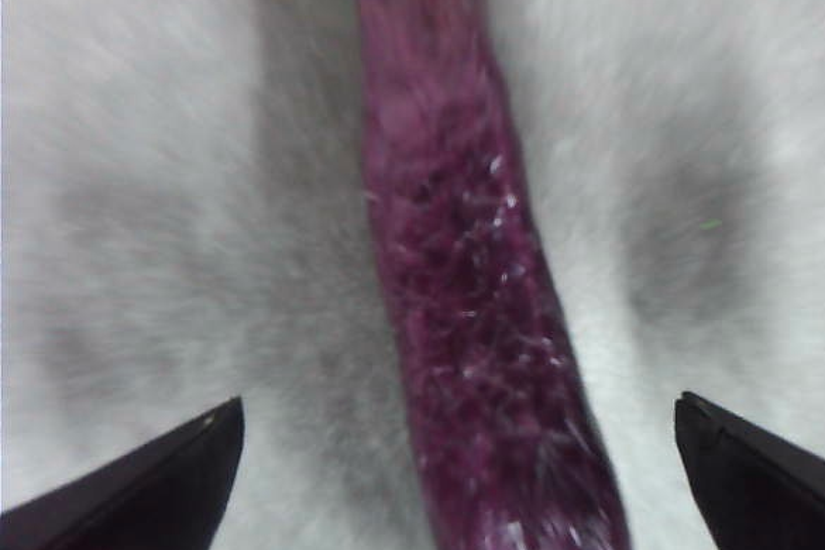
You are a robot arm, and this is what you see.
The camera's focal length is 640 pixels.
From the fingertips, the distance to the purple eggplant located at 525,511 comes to 2 cm.
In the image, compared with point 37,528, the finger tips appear higher.
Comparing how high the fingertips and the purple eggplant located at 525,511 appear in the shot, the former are higher.
